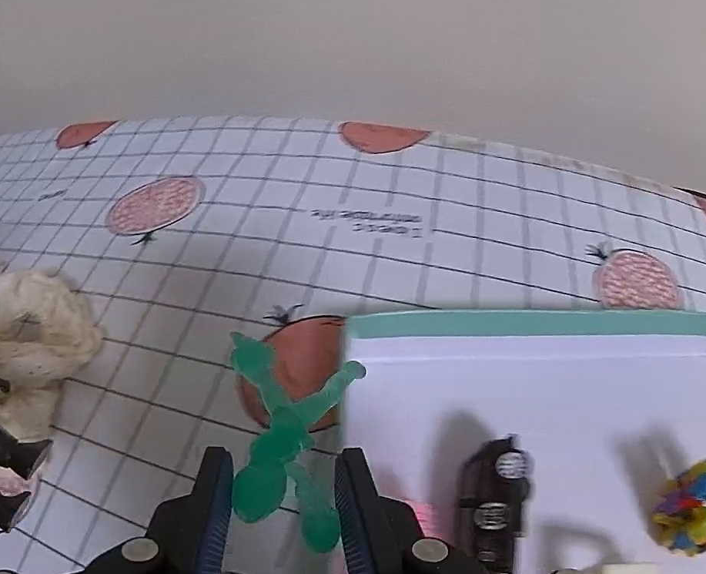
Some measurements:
<question>From the toy car at <497, 495>, how far is point <109, 446>? Report lengths in cm.</question>
<answer>17.5 cm</answer>
<question>Where along the depth axis is the toy car at <497, 495>, counting from the camera? Report lengths in cm.</question>
<answer>14.9 cm</answer>
<question>How far is point <225, 394> from point <561, 151>? Report lengths in cm.</question>
<answer>31.6 cm</answer>
